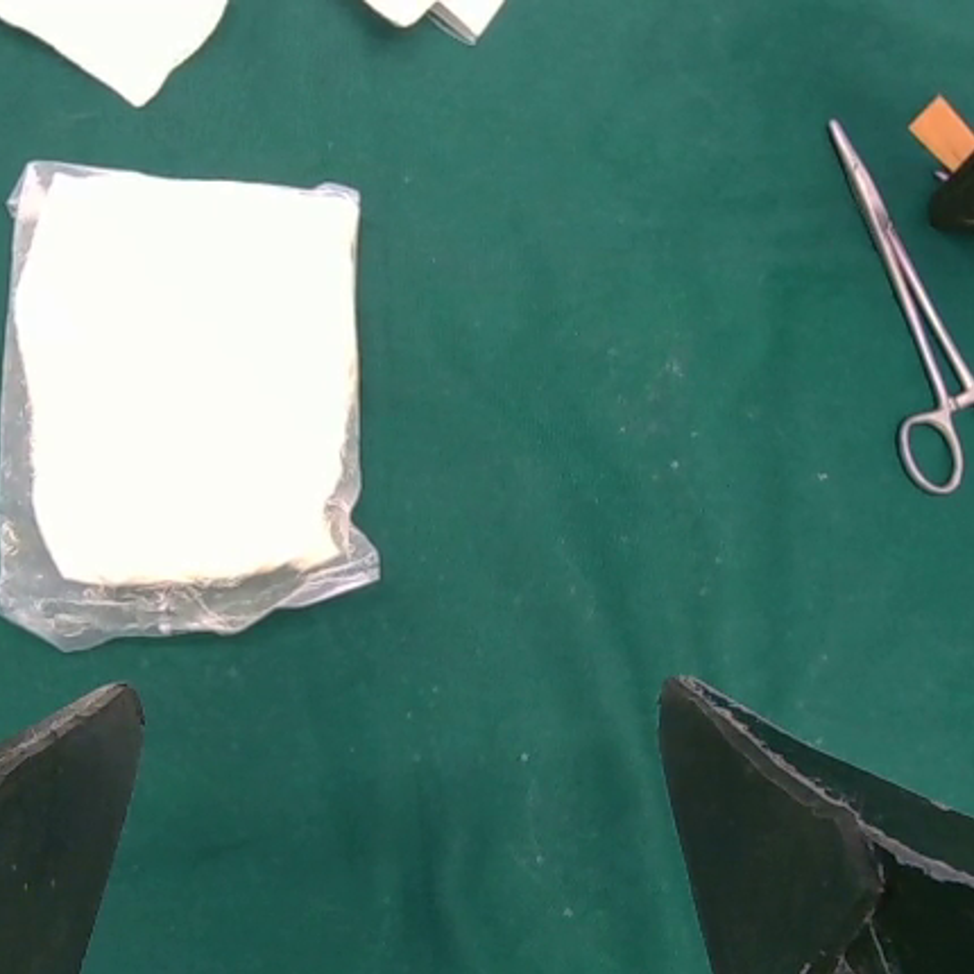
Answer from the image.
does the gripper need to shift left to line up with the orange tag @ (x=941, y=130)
no
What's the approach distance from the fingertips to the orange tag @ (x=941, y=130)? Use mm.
261 millimeters
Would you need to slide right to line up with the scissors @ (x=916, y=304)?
yes
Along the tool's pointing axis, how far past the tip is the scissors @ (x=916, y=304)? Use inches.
7.6 inches
